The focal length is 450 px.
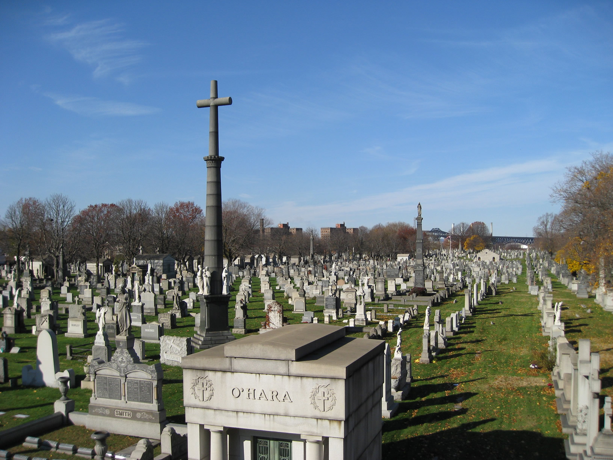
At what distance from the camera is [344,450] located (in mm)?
4770

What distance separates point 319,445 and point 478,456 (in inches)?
169

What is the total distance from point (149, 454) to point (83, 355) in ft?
30.2

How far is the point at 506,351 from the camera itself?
50.0 feet

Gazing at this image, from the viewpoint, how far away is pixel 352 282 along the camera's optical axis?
1526 inches

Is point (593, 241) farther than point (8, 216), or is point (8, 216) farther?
point (8, 216)

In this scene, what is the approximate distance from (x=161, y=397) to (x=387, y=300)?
22494 mm

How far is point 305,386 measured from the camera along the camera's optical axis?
4.80 metres

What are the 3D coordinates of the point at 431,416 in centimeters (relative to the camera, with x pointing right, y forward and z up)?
(265, 952, -397)

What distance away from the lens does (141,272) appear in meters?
44.4

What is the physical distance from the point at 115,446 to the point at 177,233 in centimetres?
5874

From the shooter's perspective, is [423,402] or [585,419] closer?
[585,419]

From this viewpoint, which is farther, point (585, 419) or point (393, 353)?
point (393, 353)

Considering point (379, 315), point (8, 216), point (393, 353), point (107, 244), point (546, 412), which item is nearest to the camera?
point (546, 412)

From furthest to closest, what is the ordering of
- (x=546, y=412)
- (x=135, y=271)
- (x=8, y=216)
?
(x=8, y=216)
(x=135, y=271)
(x=546, y=412)

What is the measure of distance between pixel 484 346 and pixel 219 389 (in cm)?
1367

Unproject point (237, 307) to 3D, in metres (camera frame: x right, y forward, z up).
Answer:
(-3.08, 19.86, -3.43)

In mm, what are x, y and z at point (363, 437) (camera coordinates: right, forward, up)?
(680, 5379, -2491)

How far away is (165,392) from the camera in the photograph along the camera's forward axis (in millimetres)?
11180

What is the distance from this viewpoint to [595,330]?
1811 centimetres

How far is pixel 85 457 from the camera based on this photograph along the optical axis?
7.48 m

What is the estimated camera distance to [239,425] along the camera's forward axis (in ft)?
16.5

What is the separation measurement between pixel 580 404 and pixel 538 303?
21051 millimetres
